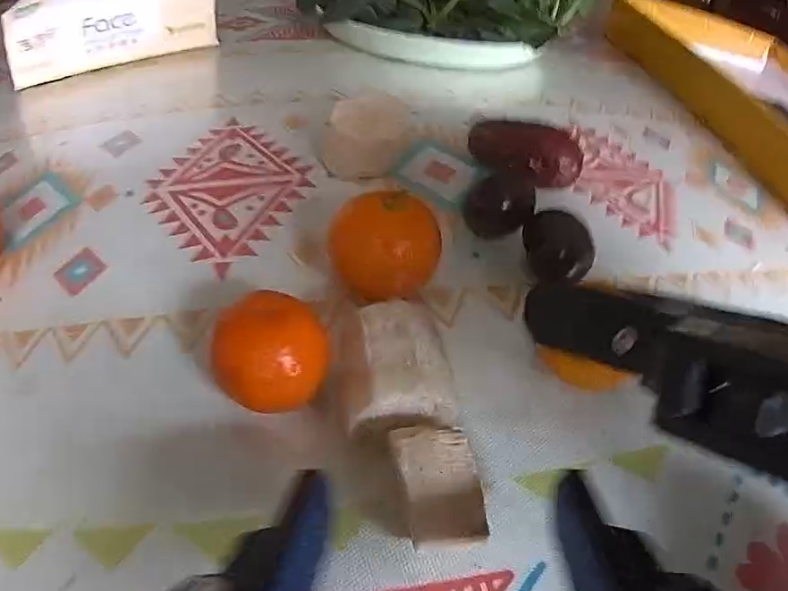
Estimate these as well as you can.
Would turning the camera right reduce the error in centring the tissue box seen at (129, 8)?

No

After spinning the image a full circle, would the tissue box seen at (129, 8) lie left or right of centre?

Left

